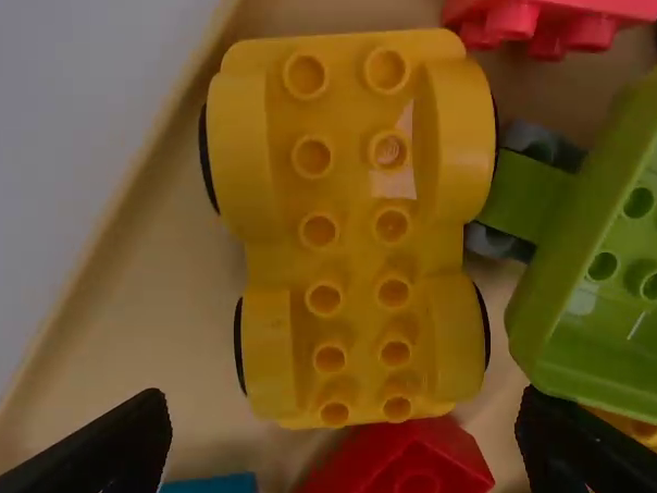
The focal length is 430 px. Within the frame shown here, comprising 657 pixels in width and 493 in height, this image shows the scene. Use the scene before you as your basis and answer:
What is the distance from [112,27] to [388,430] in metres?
0.132

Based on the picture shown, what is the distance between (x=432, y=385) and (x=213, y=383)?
0.073 metres

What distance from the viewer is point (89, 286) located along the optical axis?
0.410 ft

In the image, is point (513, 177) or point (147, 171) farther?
point (147, 171)

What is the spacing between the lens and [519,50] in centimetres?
10.6

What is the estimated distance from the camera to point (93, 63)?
10.9 centimetres

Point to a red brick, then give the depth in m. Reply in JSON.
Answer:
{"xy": [406, 475], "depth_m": 0.121}

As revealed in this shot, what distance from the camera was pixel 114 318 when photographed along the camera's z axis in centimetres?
12.9

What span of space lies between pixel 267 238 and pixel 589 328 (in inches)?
2.82

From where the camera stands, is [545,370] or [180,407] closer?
[545,370]

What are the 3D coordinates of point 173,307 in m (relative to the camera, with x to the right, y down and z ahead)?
(-0.046, 0.018, 0.128)

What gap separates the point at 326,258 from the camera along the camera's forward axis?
0.096 metres

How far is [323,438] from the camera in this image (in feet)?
0.465

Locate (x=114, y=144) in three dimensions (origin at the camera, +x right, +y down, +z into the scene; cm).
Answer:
(-5.7, -2.7, 11.5)

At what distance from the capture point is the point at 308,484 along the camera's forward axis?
0.469ft

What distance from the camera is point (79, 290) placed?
0.125m

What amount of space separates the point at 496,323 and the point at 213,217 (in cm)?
9.1

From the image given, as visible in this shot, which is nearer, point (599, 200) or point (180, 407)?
point (599, 200)
